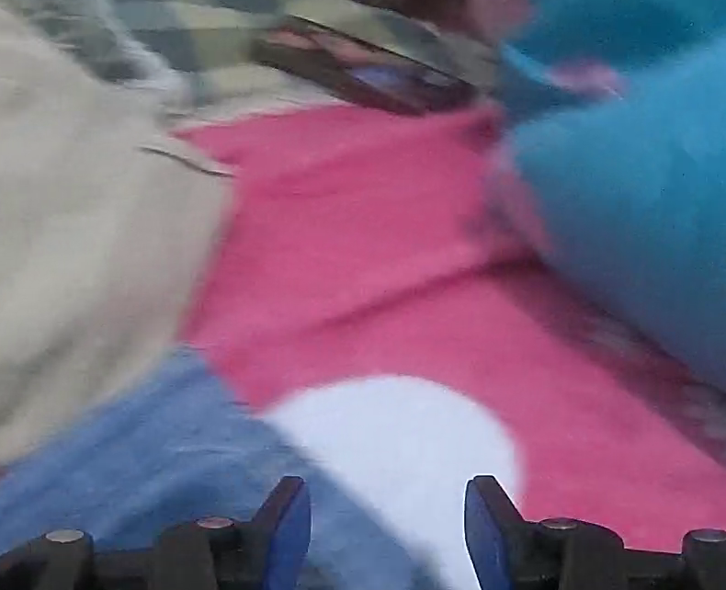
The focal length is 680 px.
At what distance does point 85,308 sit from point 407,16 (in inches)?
16.83

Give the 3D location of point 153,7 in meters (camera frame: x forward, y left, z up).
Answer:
(0.501, 0.171, 0.232)

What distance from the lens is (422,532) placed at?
0.206 m

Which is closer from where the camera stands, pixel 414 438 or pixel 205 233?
pixel 414 438

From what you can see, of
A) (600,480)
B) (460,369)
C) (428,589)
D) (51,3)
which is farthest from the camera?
(51,3)

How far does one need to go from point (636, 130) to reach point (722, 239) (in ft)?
0.159

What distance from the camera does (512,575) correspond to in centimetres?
8.6

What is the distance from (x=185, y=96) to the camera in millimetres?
431

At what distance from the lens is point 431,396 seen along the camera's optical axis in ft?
0.832

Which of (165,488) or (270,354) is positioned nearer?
(165,488)

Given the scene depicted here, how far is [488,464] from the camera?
0.229 meters

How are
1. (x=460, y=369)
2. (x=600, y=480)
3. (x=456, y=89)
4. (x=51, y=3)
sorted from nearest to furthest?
(x=600, y=480) < (x=460, y=369) < (x=51, y=3) < (x=456, y=89)

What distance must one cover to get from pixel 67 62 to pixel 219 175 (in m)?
0.092

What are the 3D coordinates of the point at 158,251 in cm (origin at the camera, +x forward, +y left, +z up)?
(28.3, 8.7, 1.9)

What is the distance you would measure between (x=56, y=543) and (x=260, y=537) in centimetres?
2.9

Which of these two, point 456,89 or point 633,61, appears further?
point 456,89

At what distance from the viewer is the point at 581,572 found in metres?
0.076

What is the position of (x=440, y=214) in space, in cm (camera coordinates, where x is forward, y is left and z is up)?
(34.5, -3.9, 4.1)

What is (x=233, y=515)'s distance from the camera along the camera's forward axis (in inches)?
7.77

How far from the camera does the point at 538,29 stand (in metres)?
0.334

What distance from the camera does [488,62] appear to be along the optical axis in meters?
0.537

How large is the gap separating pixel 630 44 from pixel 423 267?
0.158 m

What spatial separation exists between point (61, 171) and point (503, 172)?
184mm
